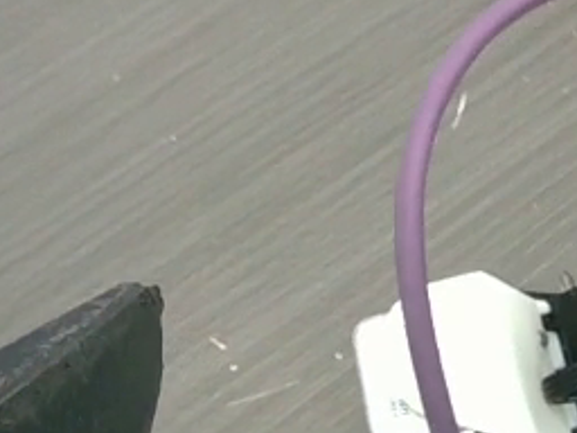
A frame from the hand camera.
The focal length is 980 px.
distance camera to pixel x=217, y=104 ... 614 mm
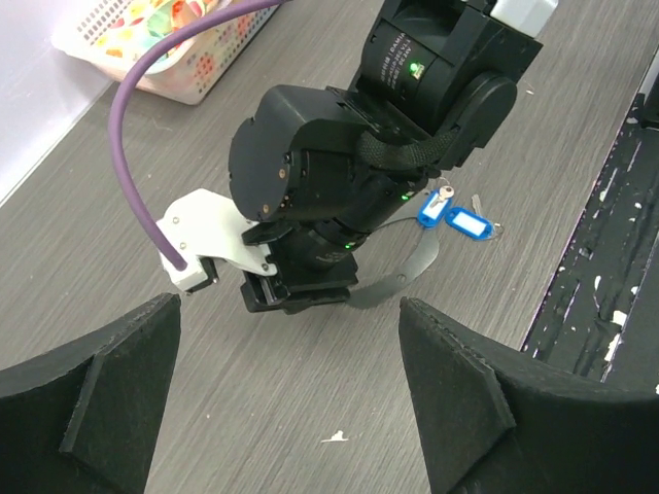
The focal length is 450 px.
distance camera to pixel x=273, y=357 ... 433 mm
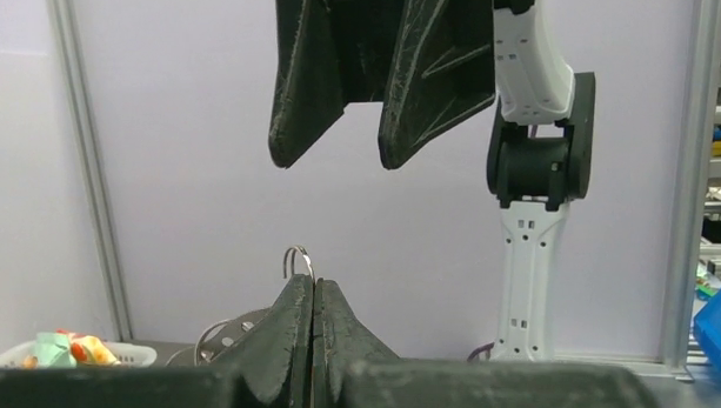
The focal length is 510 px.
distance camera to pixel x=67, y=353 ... 691 mm
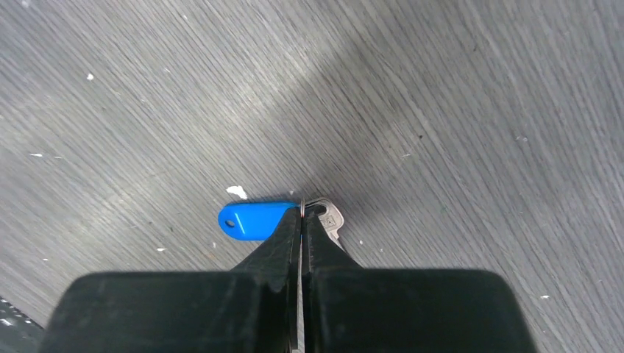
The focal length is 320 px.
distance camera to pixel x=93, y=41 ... 134 mm
